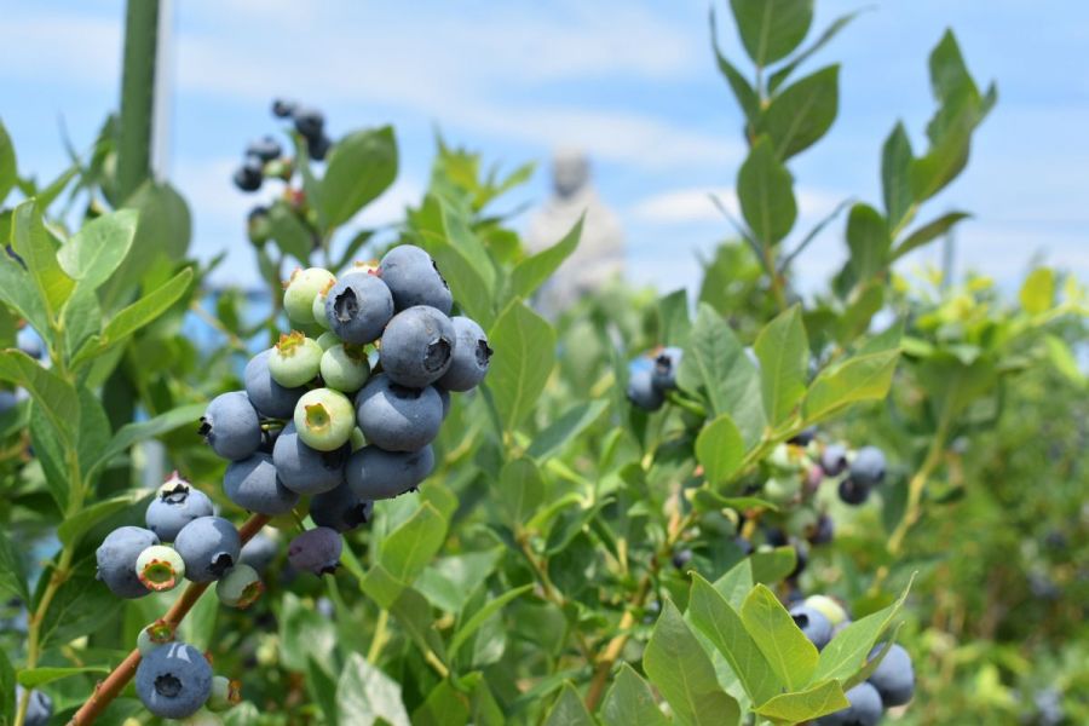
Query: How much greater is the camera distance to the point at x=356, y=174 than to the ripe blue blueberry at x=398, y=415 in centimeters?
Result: 16.9
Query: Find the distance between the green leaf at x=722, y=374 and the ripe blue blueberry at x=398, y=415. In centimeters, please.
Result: 13.0
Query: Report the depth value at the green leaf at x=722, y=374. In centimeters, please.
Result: 42.6
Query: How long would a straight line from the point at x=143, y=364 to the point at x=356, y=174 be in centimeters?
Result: 8.5
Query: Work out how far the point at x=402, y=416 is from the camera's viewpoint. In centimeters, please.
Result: 32.0
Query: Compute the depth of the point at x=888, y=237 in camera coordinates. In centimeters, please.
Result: 48.6
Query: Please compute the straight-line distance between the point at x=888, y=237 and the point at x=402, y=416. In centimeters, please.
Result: 21.5
